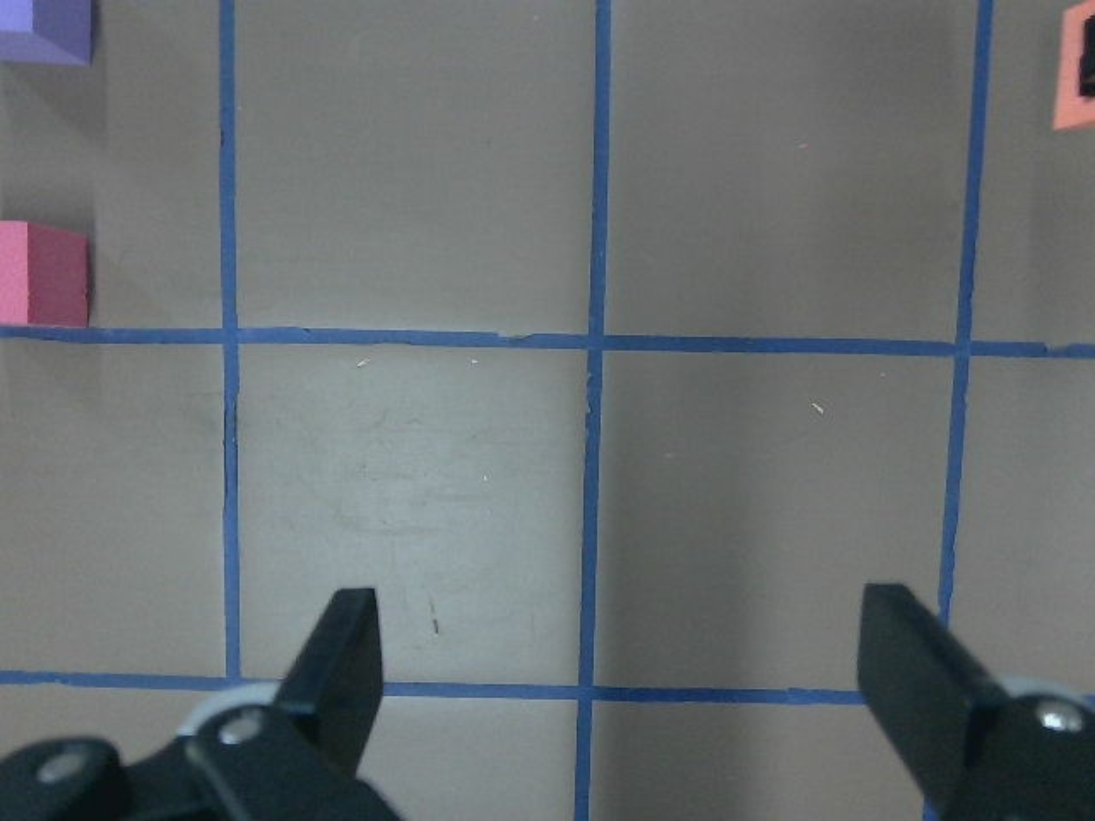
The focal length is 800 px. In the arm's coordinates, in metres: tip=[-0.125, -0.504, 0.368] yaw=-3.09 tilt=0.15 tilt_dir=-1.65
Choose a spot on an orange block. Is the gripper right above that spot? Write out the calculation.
Orange block: at (1066, 115)
Where the gripper would land: (582, 431)
Gap right in the picture ≈ 0.247 m
Gap up in the picture ≈ 0.167 m
Picture right, in the arm's axes = (cos(yaw), sin(yaw)) = (cos(-3.09), sin(-3.09)) = (-0.999, -0.052)
Picture up, in the arm's axes = (-sin(yaw), cos(yaw)) = (0.052, -0.999)
Move = gap right · picture right + gap up · picture up = 0.247 · (-0.999, -0.052) + 0.167 · (0.052, -0.999) = (-0.238, -0.180) m
Target = tip + move = (-0.125, -0.504) + (-0.238, -0.180) = (-0.363, -0.684) m
Distance to move = √((-0.238)² + (-0.180)²) = 0.298 m
Lined up (within 0.02 m)? 0.298 ≥ 0.02, so no
